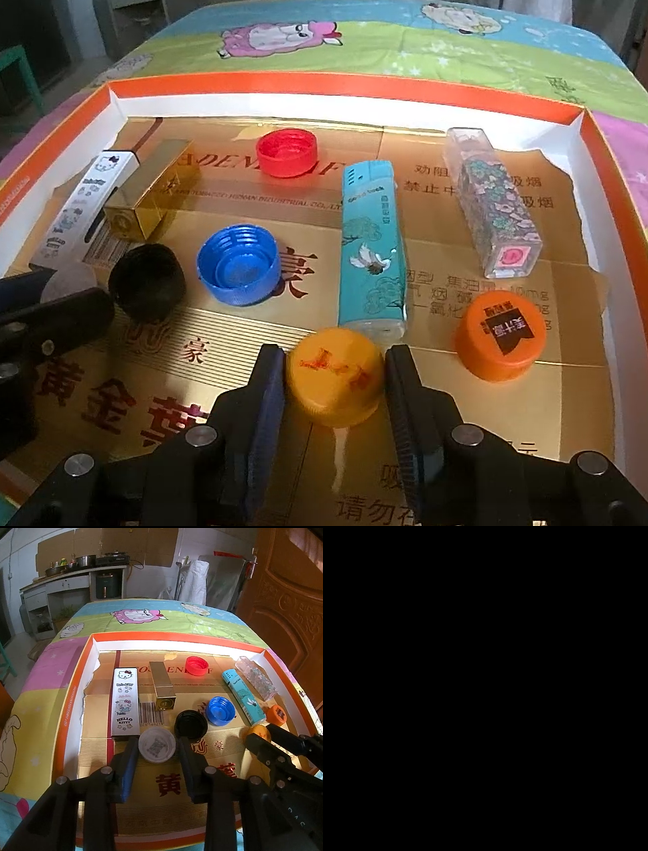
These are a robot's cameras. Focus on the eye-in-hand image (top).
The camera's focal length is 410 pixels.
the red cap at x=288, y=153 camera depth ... 20.1 cm
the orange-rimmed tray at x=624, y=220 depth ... 13.5 cm
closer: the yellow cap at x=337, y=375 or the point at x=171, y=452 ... the point at x=171, y=452
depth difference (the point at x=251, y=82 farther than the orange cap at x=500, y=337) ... 9.8 cm
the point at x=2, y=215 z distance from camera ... 17.2 cm
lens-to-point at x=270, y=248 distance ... 15.3 cm
